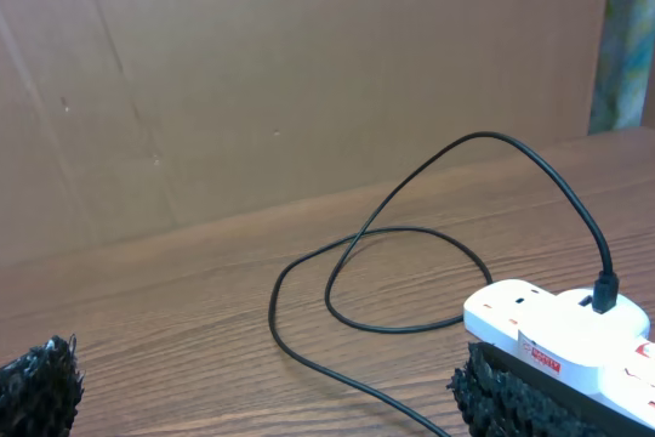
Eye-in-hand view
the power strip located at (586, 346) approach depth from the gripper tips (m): 0.104
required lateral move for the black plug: right
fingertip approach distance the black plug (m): 0.127
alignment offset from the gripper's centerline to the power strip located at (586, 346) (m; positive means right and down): [0.179, 0.092]
